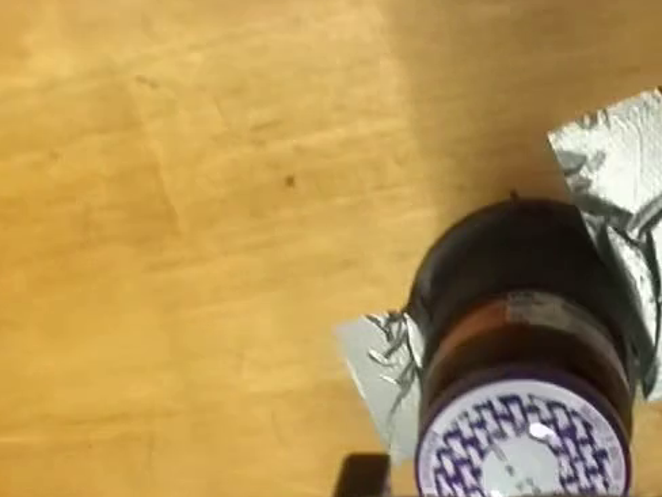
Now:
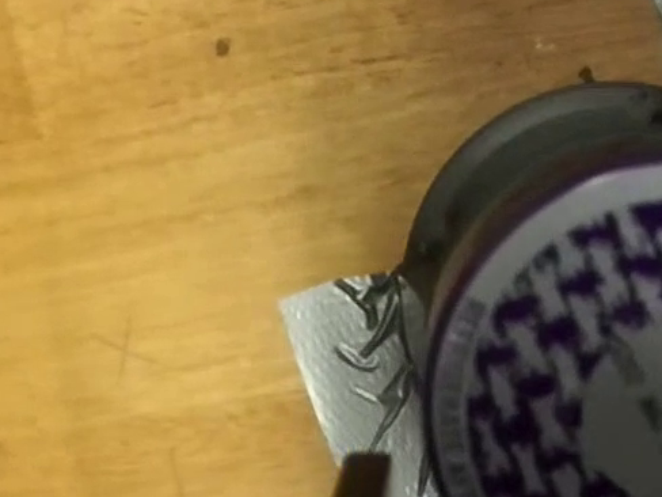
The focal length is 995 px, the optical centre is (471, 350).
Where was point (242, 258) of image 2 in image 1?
[310, 302]
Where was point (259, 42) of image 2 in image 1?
[312, 178]
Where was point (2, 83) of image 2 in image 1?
[154, 203]
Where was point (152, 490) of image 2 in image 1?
[264, 435]
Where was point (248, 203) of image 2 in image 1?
[312, 270]
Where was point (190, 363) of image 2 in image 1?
[282, 363]
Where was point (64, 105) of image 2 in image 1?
[194, 215]
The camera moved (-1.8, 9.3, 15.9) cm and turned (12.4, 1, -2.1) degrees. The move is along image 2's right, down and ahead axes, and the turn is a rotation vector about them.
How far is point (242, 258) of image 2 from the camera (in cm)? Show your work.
In image 1: (310, 302)
Lens distortion: small
With the camera's turn undone = (310, 302) rotated by (-12.4, -1, 2.1) degrees = (288, 513)
Disparity in y = 513 - 258 = 255 px
Pixels from centre = 513 - 350 = 163 px
Depth = (focal length × move down - pixels from centre × move ahead) / disparity = (995 × 9.3 - 163 × 15.9) / 255 = (9253.5 - 2591.7) / 255 = 6661.8 / 255 = 26.1 cm
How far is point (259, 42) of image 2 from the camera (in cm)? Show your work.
In image 1: (312, 178)
Lens distortion: small
With the camera's turn undone = (312, 178) rotated by (-12.4, -1, 2.1) degrees = (299, 389)
Disparity in y = 389 - 42 = 347 px
Pixels from centre = 389 - 350 = 39 px
Depth = (focal length × move down - pixels from centre × move ahead) / disparity = (995 × 9.3 - 39 × 15.9) / 347 = (9253.5 - 620.1) / 347 = 8633.4 / 347 = 24.9 cm
